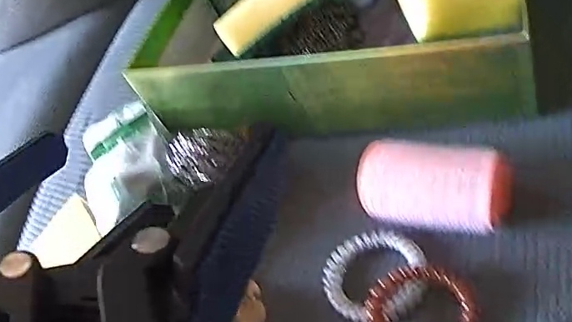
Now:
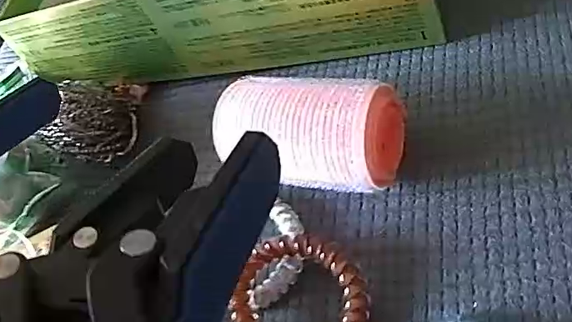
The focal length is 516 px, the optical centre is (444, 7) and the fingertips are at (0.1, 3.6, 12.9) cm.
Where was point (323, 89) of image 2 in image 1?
[446, 153]
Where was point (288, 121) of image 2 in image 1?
[416, 178]
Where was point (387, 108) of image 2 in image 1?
[498, 171]
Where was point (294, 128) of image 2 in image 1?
[421, 183]
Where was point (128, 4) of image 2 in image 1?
[272, 74]
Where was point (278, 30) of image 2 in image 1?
[405, 102]
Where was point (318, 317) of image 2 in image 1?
out of view
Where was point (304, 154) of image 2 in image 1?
[429, 203]
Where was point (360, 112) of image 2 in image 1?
[477, 173]
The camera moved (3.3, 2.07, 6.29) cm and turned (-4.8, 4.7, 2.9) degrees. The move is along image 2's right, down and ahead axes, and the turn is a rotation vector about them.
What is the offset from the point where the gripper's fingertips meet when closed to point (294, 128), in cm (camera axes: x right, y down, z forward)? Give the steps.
Same point in image 1: (421, 183)
Lens distortion: too large to triangulate
Depth ≈ 18.0 cm
Right of the camera ≈ -5.5 cm
Down from the camera ≈ 4.4 cm
Offset = (right, down, depth) − fingertips = (-5.5, 4.4, 18.0) − (0.1, 3.6, 12.9) = (-5.6, 0.8, 5.1) cm
Between the fingers? no
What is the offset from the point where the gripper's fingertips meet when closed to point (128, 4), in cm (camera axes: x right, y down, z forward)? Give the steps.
Same point in image 1: (272, 74)
Lens distortion: too large to triangulate
Depth ≈ 21.6 cm
Right of the camera ≈ -15.3 cm
Down from the camera ≈ -0.1 cm
Offset = (right, down, depth) − fingertips = (-15.3, -0.1, 21.6) − (0.1, 3.6, 12.9) = (-15.4, -3.7, 8.7) cm
Between the fingers? no
